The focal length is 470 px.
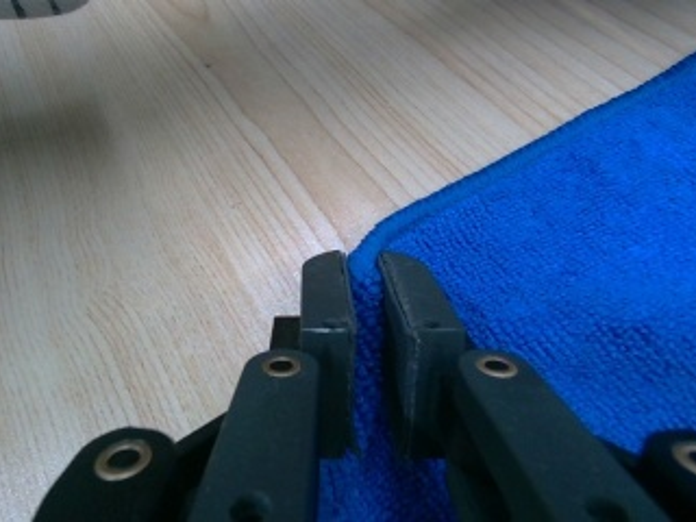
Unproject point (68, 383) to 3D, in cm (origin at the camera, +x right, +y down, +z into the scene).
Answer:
(-6.8, 3.0, 11.1)

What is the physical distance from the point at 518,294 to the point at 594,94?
94 mm

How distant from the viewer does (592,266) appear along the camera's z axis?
0.101m

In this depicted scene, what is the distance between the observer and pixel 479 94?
0.512 feet

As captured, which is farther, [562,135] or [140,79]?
[140,79]

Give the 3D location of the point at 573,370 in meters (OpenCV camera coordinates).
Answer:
(0.042, 0.020, 0.090)

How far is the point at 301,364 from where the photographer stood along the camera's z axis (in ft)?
0.227

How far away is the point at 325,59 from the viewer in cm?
16.8

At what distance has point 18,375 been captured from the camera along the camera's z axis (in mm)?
112

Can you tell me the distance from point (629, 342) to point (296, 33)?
15.0 cm

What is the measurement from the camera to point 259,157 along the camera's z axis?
0.478 feet

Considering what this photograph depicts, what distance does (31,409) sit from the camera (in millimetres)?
108

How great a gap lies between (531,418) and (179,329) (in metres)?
0.088

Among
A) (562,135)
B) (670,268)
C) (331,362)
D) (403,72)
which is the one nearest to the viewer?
(331,362)

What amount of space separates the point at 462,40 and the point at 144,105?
11.4cm

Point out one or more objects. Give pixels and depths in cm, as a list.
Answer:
- blue cloth [597,238]: 10.4 cm

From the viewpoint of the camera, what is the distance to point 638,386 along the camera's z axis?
3.49 inches

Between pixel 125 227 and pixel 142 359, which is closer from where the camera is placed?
pixel 142 359
